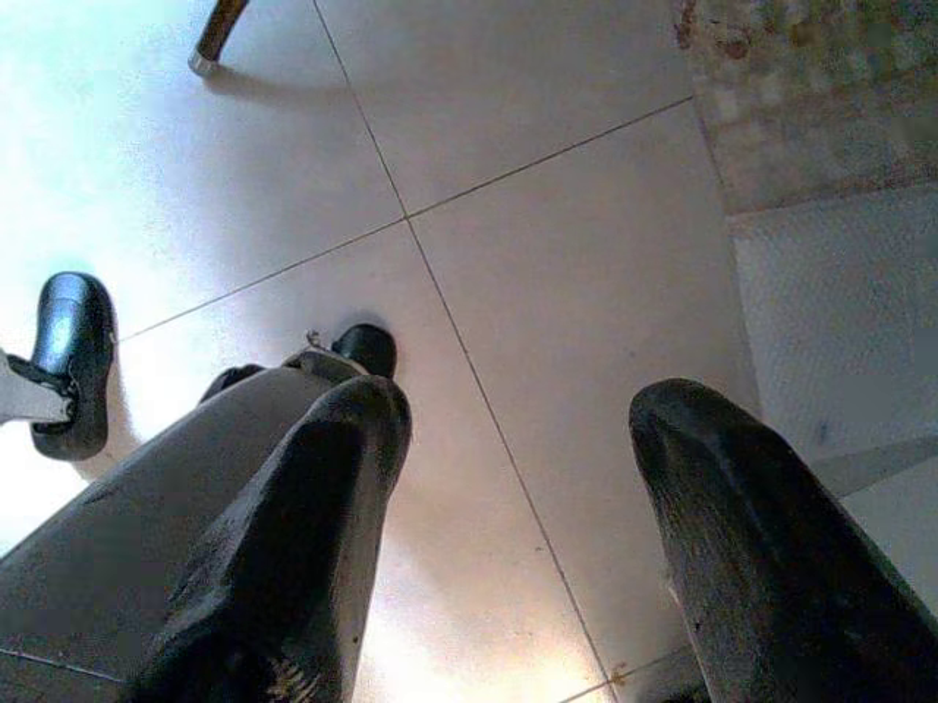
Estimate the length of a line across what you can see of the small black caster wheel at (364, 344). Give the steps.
Real size ≈ 6.1 cm
Edges: (344, 332), (395, 362)
Size in pixels = √((395 − 344)² + (362 − 332)²) = 59 px
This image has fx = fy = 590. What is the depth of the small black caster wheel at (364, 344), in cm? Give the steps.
Distance from the camera = focal length × real size ÷ size in pixels = 590 × 6.1 ÷ 59 = 61.0 cm
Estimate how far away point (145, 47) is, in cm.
57.7
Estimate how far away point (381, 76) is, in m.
0.600
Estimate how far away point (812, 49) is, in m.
0.651
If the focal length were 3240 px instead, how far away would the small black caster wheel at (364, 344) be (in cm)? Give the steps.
Distance from the camera = focal length × real size ÷ size in pixels = 3240 × 6.1 ÷ 59 = 335.0 cm
